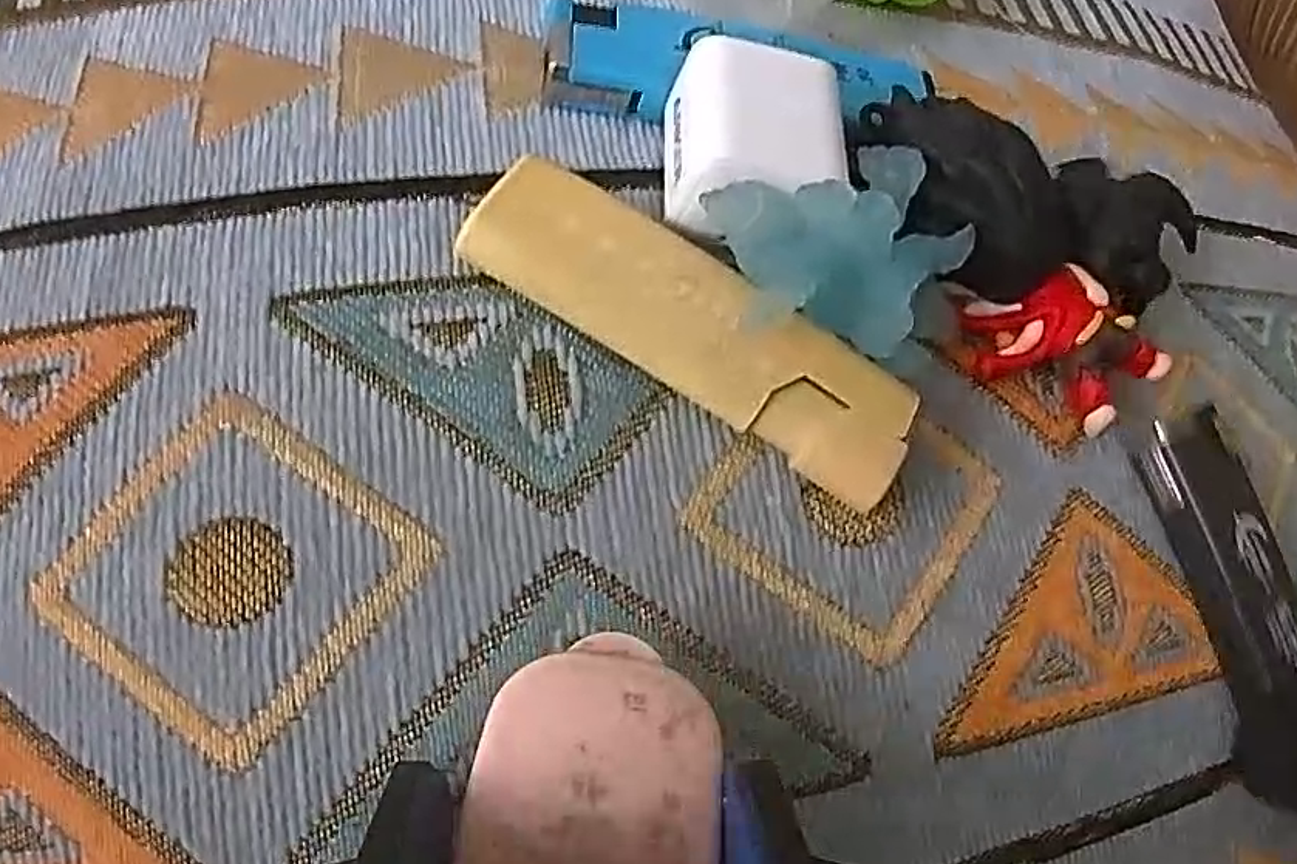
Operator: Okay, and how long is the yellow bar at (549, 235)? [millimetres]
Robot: 76
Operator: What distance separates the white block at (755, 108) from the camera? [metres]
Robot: 0.137
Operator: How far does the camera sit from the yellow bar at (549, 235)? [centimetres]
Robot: 14.0
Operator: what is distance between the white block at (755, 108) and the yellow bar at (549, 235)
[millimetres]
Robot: 39
